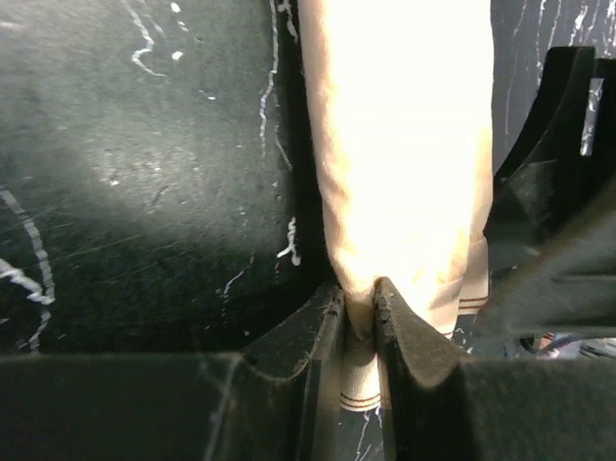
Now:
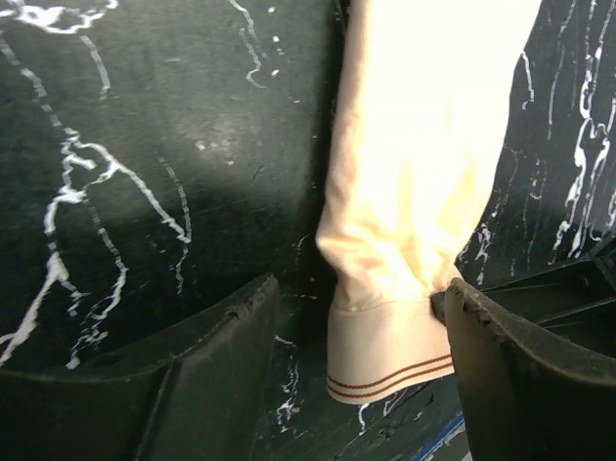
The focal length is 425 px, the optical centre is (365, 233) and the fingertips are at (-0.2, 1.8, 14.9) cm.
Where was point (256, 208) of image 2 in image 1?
[160, 245]
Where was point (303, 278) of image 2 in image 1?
[234, 333]
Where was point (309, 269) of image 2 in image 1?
[241, 321]
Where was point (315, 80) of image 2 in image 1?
[238, 71]
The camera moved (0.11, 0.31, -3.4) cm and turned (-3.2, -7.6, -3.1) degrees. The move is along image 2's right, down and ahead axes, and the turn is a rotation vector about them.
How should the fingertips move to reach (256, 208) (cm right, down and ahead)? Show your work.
In image 1: (160, 245)
Lens distortion: small
Without the rotation = (160, 245) rotated by (3.2, 7.6, 3.1) degrees = (226, 212)
Shift in x = 226 - 256 = -30 px
Pixels from centre = 226 - 365 = -139 px
Depth = (focal length × move right - pixels from centre × move ahead) / shift = (425 × 0.11 - (-139) × (-3.4)) / (-30) = (46.75 - 472.6) / (-30) = -425.85 / (-30) = 14.2 cm
Right of the camera = (x - centre x) × depth / focal length = (256 - 365) × 14.2 / 425 = -3.6 cm
Down from the camera = (y - centre y) × depth / focal length = (208 - 233) × 14.2 / 425 = -0.8 cm
Offset = (right, down, depth) - fingertips = (-3.6, -0.8, 14.2) - (-0.2, 1.8, 14.9) = (-3.4, -2.6, -0.7) cm
If I closed now, would that point be between the fingertips? no
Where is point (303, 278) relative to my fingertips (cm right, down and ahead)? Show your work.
In image 1: (234, 333)
Lens distortion: small
Without the rotation = (234, 333) rotated by (3.2, 7.6, 3.1) degrees = (290, 300)
Shift in y = 300 - 278 = 22 px
Pixels from centre = 300 - 233 = 67 px
Depth = (focal length × move down - pixels from centre × move ahead) / shift = (425 × 0.31 - 67 × (-3.4)) / 22 = (131.75 - (-227.8)) / 22 = 359.55 / 22 = 16.3 cm
Right of the camera = (x - centre x) × depth / focal length = (303 - 365) × 16.3 / 425 = -2.4 cm
Down from the camera = (y - centre y) × depth / focal length = (278 - 233) × 16.3 / 425 = 1.7 cm
Offset = (right, down, depth) - fingertips = (-2.4, 1.7, 16.3) - (-0.2, 1.8, 14.9) = (-2.2, -0.1, 1.4) cm
If I closed now, would that point be between the fingertips? maybe
